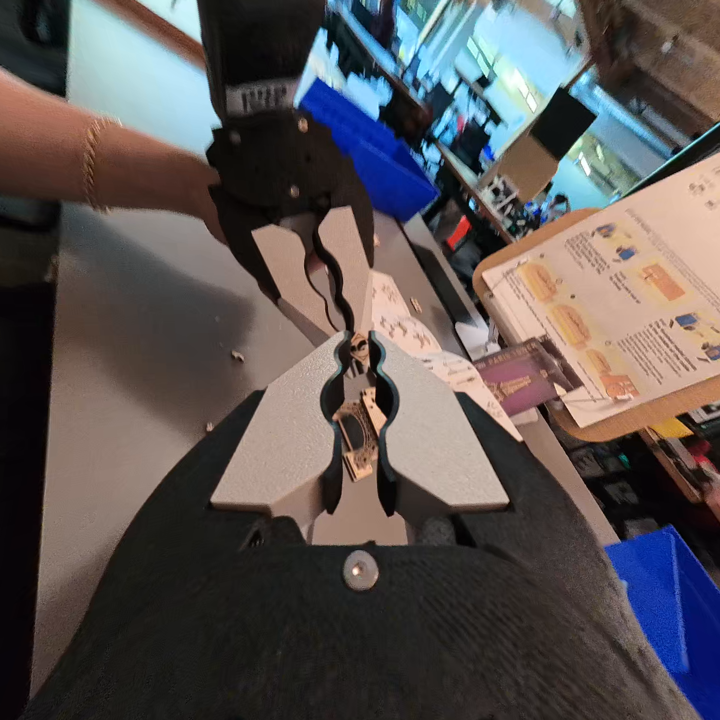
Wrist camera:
Input: What's the depth of the point at column 540, row 387 in this frame, in meters?
Output: 0.423 m
Input: Along the viewing direction, how far away is the point at column 539, row 269, in meters?
Output: 0.502 m
Input: Camera distance of the point at column 171, row 93, in meters?
Output: 0.428 m
Input: the point at column 27, row 579 or the point at column 400, row 74 nearer to camera
Output: the point at column 27, row 579
Input: Depth to the point at column 435, row 516, please. Report lengths in meters.
Output: 0.061 m
